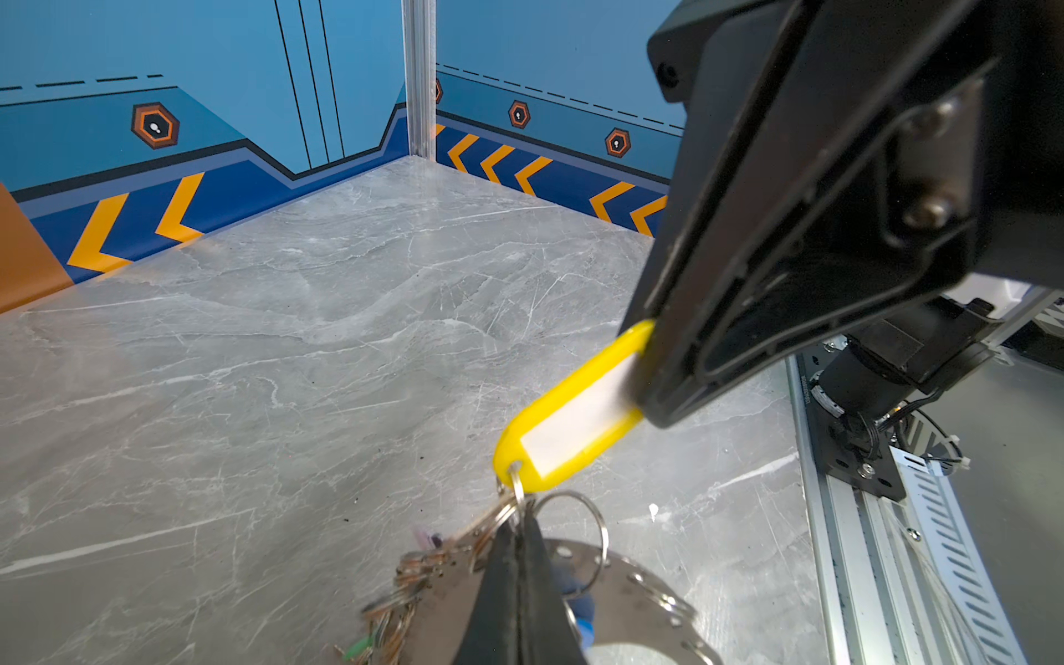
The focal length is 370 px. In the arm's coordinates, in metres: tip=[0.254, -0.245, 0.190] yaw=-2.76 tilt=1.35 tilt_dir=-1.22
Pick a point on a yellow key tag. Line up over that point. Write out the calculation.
Yellow key tag: pixel (569, 425)
Going straight down, the gripper lands at: (515, 540)
Gap right in the image ~ 0.007 m
Gap up in the image ~ 0.006 m
Image right, in the arm's axes = (cos(yaw), sin(yaw)) = (cos(-2.76), sin(-2.76)) = (-0.928, -0.372)
Image up, in the arm's axes = (-sin(yaw), cos(yaw)) = (0.372, -0.928)
Move = gap right * image right + gap up * image up = 0.007 * (-0.928, -0.372) + 0.006 * (0.372, -0.928) = (-0.004, -0.008) m
New position = tip + move = (0.254, -0.245) + (-0.004, -0.008) = (0.250, -0.253) m
Length of the move = sqrt((-0.004)**2 + (-0.008)**2) = 0.009 m
Lined up before moving (within 0.02 m)? 0.009 < 0.02, so yes
